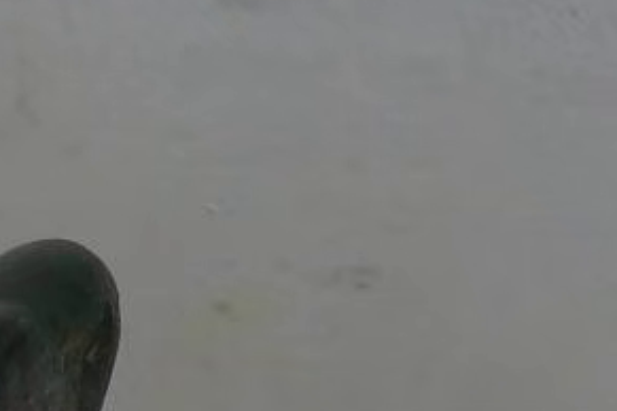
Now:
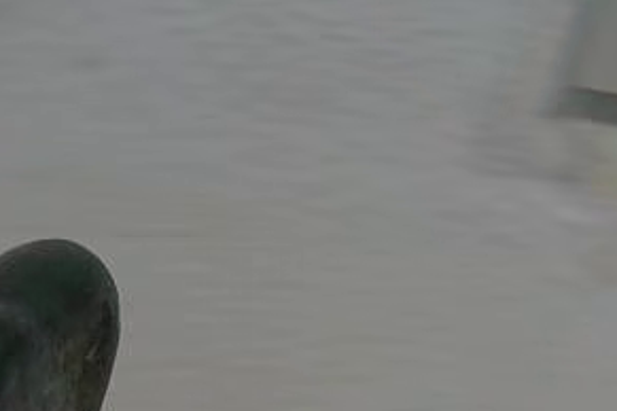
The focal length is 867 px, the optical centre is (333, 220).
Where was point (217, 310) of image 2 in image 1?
[610, 147]
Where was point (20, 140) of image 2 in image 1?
[513, 45]
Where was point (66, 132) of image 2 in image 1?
[538, 40]
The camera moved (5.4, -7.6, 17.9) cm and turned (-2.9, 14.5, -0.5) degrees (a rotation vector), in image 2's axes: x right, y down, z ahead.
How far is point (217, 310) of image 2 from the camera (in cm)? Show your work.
In image 1: (610, 147)
Lens distortion: small
Corrected for the turn = (610, 147) rotated by (2.9, -14.5, 0.5) degrees = (383, 108)
Shift in y = 108 - 310 = -202 px
Pixels from centre = 108 - 220 = -112 px
Depth = (focal length * move down - pixels from centre * move ahead) / shift = (867 * (-7.6) - (-112) * 17.9) / (-202) = (-6589.2 - (-2004.8)) / (-202) = -4584.4 / (-202) = 22.7 cm
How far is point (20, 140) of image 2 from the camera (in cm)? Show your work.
In image 1: (513, 45)
Lens distortion: small
Corrected for the turn = (513, 45) rotated by (2.9, -14.5, 0.5) degrees = (293, 3)
Shift in x = 293 - 20 = 273 px
Pixels from centre = 293 - 333 = -40 px
Depth = (focal length * move right - pixels from centre * move ahead) / shift = (867 * 5.4 - (-40) * 17.9) / 273 = (4681.8 - (-716)) / 273 = 5397.8 / 273 = 19.8 cm
